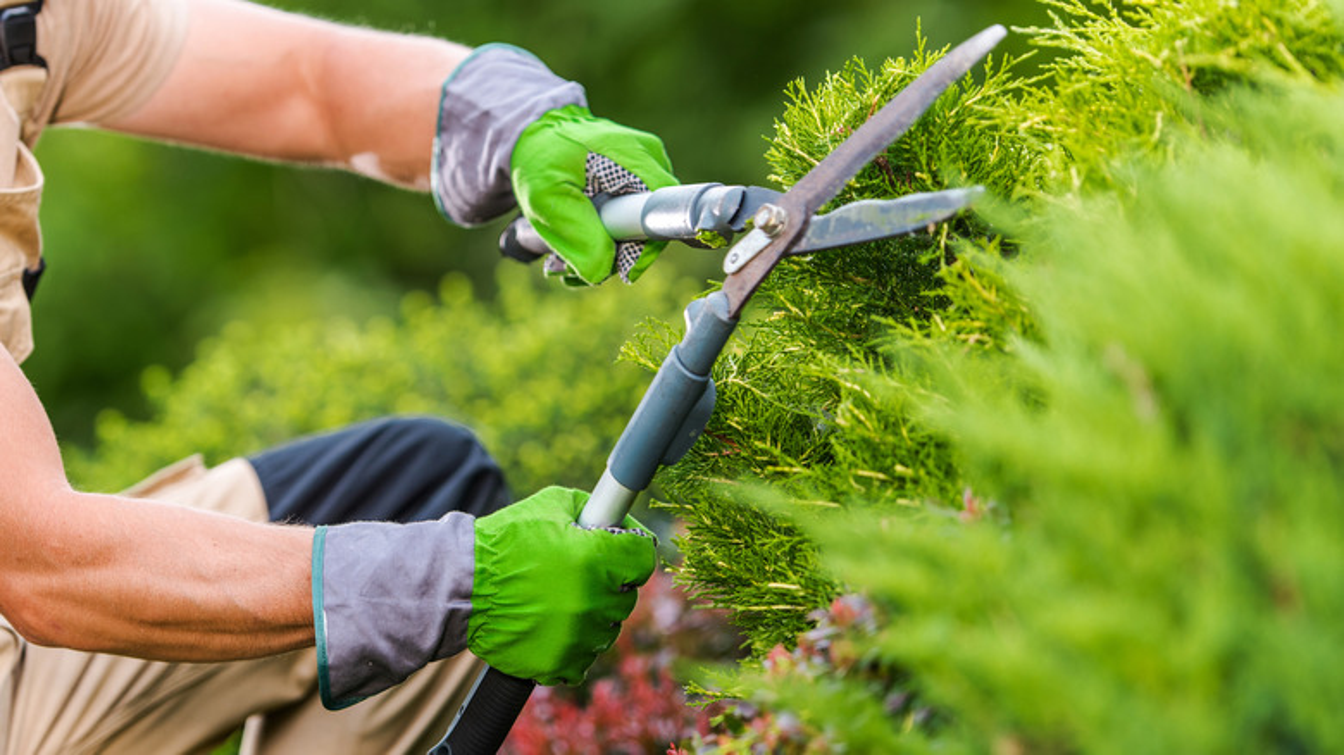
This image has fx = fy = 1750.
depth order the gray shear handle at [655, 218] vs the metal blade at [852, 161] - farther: gray shear handle
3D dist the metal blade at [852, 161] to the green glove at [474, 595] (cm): 34.6
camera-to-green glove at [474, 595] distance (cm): 106.0
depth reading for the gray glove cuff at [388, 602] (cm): 104.2
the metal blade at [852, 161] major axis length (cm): 21.0
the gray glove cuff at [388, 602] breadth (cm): 10.8
